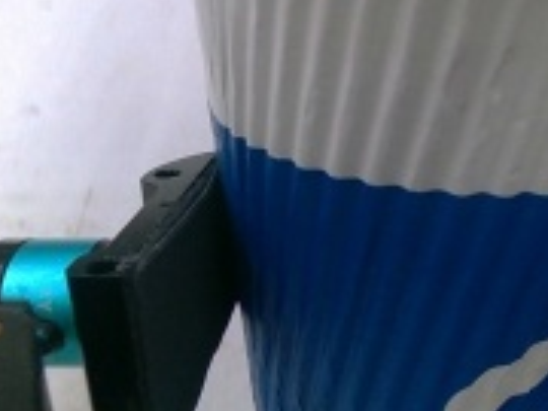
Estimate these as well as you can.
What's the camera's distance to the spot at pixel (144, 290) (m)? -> Maybe 0.08 metres.
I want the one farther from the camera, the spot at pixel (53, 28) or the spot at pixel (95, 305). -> The spot at pixel (53, 28) is more distant.
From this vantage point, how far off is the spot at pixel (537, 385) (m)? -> 0.07 metres.
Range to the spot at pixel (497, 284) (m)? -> Depth: 0.07 metres.
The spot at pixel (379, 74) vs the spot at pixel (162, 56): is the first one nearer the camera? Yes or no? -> yes
